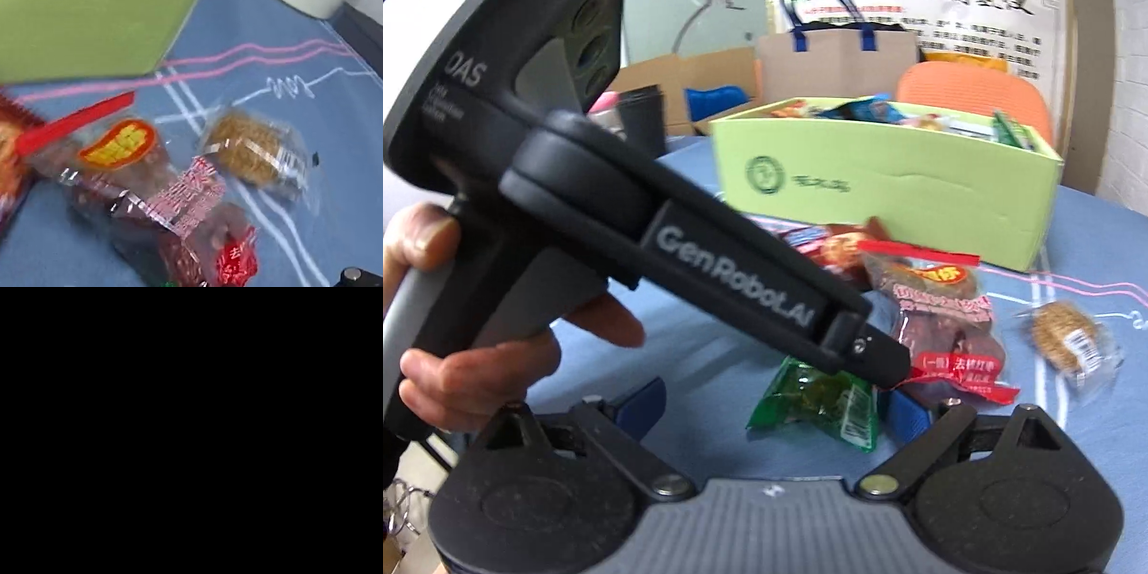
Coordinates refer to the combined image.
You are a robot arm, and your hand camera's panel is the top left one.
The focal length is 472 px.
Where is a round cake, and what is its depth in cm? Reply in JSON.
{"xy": [255, 153], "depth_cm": 24.1}
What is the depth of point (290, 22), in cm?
45.7
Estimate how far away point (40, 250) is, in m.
0.180
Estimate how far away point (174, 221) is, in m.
0.171
